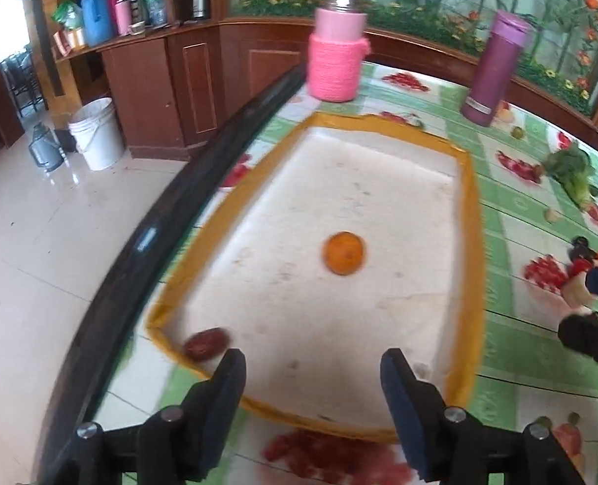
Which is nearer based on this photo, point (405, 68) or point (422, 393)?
point (422, 393)

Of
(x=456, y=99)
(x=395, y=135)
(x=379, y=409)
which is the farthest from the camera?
(x=456, y=99)

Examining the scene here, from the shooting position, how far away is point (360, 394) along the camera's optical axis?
16.9 centimetres

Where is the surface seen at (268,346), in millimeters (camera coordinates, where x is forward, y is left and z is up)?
(189, 20, -68)

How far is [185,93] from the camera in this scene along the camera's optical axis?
1.24 metres

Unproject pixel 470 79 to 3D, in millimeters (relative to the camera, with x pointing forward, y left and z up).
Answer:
(970, -685, 698)

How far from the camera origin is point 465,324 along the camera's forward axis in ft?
0.55

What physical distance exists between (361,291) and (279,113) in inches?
10.90

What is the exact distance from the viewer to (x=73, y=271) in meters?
1.08

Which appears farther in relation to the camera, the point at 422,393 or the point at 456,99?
the point at 456,99

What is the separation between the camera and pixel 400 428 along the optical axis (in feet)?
0.26

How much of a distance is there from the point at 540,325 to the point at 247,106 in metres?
0.45

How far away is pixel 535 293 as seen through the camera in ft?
0.73

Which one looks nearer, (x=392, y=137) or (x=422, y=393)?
(x=422, y=393)

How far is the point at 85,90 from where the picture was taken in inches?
53.86

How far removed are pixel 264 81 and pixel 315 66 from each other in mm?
1021

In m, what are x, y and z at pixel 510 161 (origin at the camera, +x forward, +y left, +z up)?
(0.370, -0.319, 0.136)

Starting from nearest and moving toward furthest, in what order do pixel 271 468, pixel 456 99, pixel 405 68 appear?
pixel 271 468
pixel 456 99
pixel 405 68

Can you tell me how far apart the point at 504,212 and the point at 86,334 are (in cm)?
42.9

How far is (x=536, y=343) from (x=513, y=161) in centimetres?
30.7

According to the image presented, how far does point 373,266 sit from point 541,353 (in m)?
0.17

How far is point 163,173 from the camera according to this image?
146.4 centimetres

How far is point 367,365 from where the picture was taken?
182 mm
